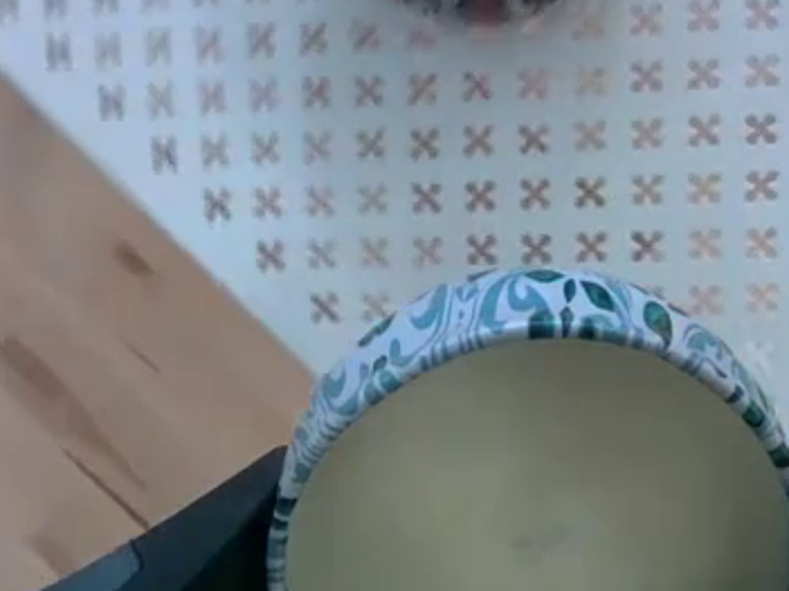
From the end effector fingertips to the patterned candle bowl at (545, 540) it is 2.2 centimetres.
